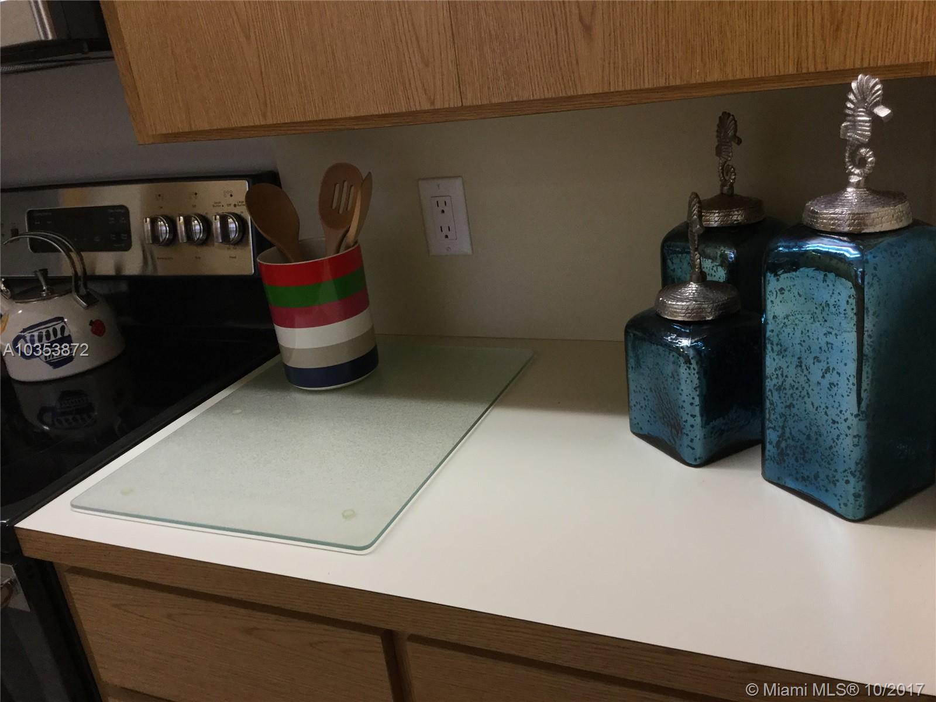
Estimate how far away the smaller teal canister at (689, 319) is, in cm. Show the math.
Edges: (692, 192), (699, 467)
Physical size ≈ 29.0 cm
Apparent size = √((699 - 692)² + (467 - 192)²) = 275 px
Focal length ≈ 840 px
Distance = focal length × physical size / apparent size = 840 × 29.0 / 275 = 88.6 cm
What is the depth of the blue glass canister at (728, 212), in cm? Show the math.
Edges: (726, 110), (676, 284)
Physical size ≈ 21.9 cm
Apparent size = √((726 - 676)² + (284 - 110)²) = 181 px
Distance = focal length × physical size / apparent size = 840 × 21.9 / 181 = 101.6 cm
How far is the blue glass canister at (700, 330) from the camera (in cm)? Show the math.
Edges: (693, 193), (692, 466)
Physical size ≈ 28.8 cm
Apparent size = √((693 - 692)² + (466 - 193)²) = 273 px
Distance = focal length × physical size / apparent size = 840 × 28.8 / 273 = 88.6 cm
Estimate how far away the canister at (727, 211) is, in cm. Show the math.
Edges: (725, 111), (676, 284)
Physical size ≈ 21.8 cm
Apparent size = √((725 - 676)² + (284 - 111)²) = 180 px
Distance = focal length × physical size / apparent size = 840 × 21.8 / 180 = 101.7 cm
